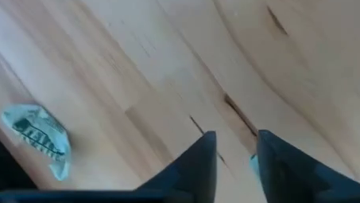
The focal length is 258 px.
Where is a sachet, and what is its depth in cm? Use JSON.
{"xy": [40, 136], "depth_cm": 14.2}
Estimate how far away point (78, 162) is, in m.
0.154
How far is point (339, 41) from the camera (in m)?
0.096
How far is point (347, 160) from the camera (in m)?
0.109
